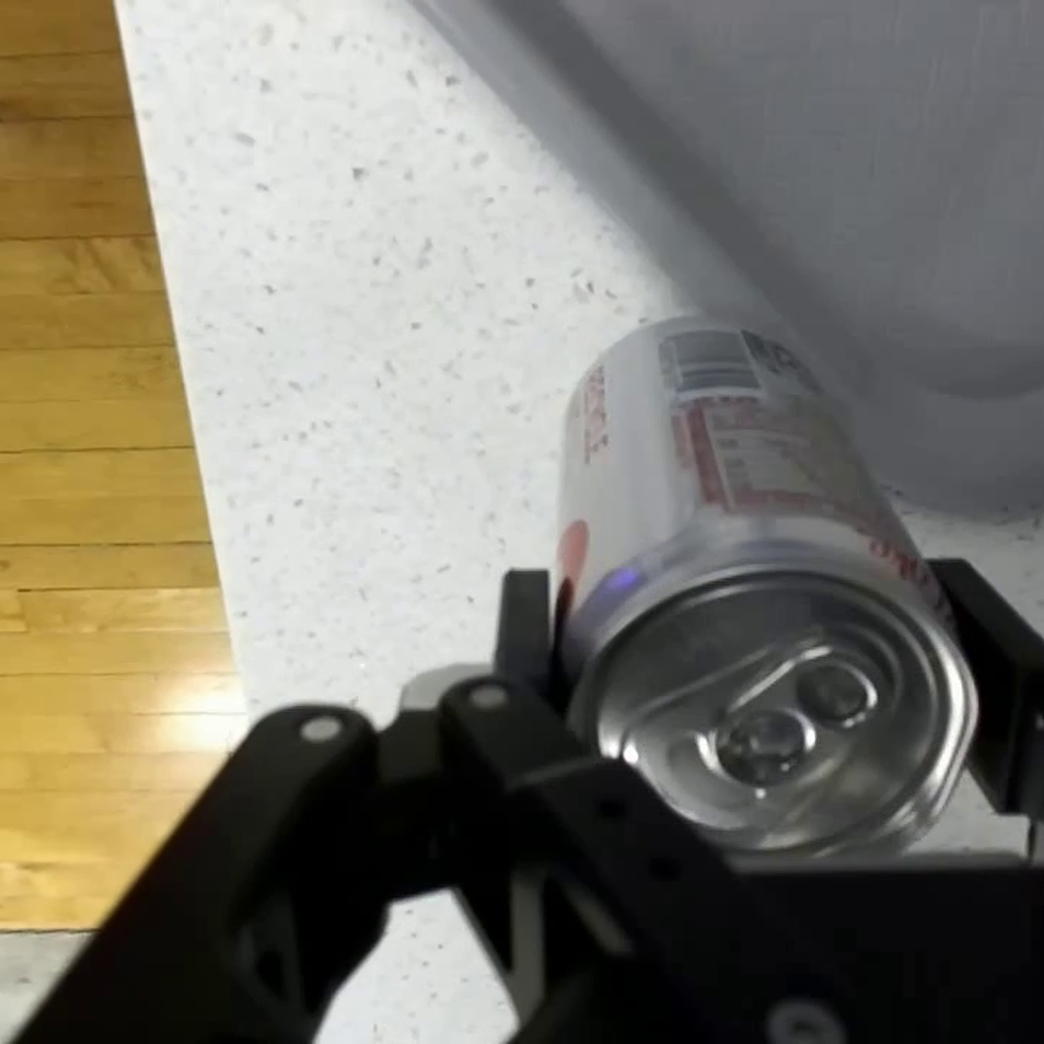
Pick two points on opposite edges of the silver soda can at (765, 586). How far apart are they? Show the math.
Real size ≈ 5.2 cm
Opposite edges: (559, 594), (936, 580)
Size in pixels = sqrt((936 - 559)^2 + (594 - 580)^2) = 377 px
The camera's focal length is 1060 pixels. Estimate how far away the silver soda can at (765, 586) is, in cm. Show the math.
Distance = focal length * real size / size in pixels = 1060 * 5.2 / 377 = 14.6 cm
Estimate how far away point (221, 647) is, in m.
1.292
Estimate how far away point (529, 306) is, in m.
0.238
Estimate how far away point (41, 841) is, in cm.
145.9
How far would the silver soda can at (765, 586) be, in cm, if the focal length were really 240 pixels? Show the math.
Distance = focal length * real size / size in pixels = 240 * 5.2 / 377 = 3.3 cm
